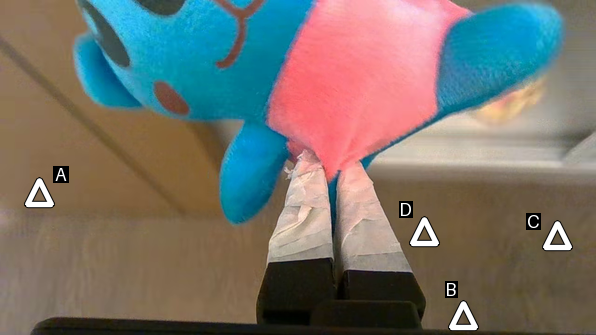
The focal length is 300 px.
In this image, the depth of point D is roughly 72.6 centimeters.
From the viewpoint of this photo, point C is 70.0 centimeters away.
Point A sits 67.2 centimeters from the camera.
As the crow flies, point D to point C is 30.3 centimeters.
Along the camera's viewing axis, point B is 63.5 centimeters out.
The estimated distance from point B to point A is 96.4 centimeters.
